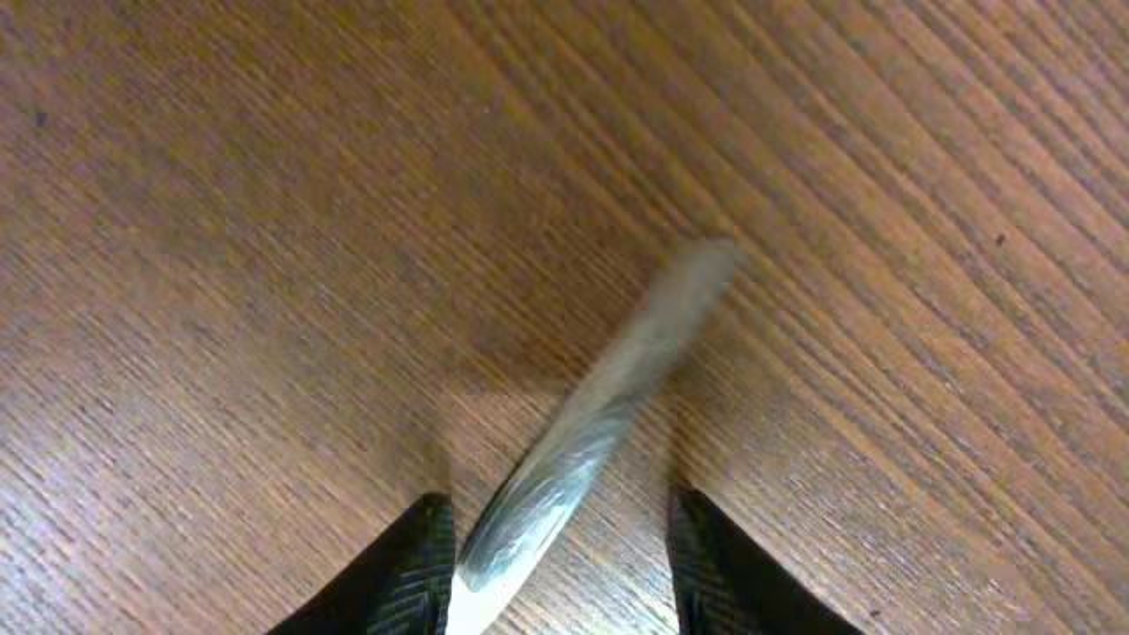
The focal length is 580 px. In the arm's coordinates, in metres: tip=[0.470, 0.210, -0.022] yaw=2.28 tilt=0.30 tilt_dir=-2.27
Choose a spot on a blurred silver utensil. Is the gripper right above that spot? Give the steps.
Blurred silver utensil: pixel (618, 378)
Going straight down, the gripper lands at: (560, 521)
Gap right in the image ≈ 0.008 m
Gap up in the image ≈ 0.028 m
Image right, in the arm's axes = (cos(yaw), sin(yaw)) = (cos(2.28), sin(2.28)) = (-0.651, 0.759)
Image up, in the arm's axes = (-sin(yaw), cos(yaw)) = (-0.759, -0.651)
Move = gap right × image right + gap up × image up = 0.008 × (-0.651, 0.759) + 0.028 × (-0.759, -0.651) = (-0.026, -0.012) m
New position = tip + move = (0.470, 0.210) + (-0.026, -0.012) = (0.444, 0.198) m
Length of the move = √((-0.026)² + (-0.012)²) = 0.029 m
Lined up (within 0.02 m)? 0.029 ≥ 0.02, so no
